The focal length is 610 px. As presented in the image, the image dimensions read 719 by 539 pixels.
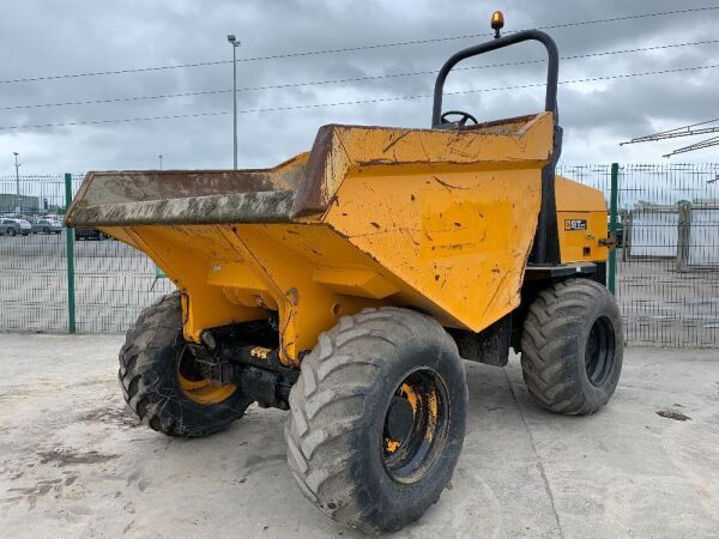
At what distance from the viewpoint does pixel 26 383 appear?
577cm

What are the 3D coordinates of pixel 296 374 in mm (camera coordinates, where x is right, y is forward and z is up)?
(-346, 3348, -576)

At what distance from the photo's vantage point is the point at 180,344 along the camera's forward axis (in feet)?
13.1

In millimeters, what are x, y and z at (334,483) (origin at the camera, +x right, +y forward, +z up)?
(-106, 2623, -921)

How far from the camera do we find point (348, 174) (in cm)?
249

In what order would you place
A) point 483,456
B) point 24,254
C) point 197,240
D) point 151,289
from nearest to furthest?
point 197,240, point 483,456, point 24,254, point 151,289

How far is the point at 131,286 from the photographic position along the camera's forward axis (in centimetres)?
1102

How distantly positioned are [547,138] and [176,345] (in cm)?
280

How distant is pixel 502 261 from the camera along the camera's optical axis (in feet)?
11.8

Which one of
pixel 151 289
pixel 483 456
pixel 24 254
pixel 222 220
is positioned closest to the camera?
pixel 222 220

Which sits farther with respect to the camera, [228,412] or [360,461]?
[228,412]

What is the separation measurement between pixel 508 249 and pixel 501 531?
5.15ft

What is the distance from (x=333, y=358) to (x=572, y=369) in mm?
2211

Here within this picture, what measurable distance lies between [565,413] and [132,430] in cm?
320

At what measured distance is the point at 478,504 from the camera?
10.7 feet

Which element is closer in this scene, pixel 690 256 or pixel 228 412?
pixel 228 412

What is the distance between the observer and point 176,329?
3957 millimetres

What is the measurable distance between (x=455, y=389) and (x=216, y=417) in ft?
6.06

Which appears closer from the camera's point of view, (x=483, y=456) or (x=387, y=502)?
(x=387, y=502)

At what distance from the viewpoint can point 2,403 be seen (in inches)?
203

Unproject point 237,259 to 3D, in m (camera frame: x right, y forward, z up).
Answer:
(-0.66, 3.29, 0.06)

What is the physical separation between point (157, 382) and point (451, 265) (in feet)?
6.70

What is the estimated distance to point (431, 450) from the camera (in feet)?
10.5
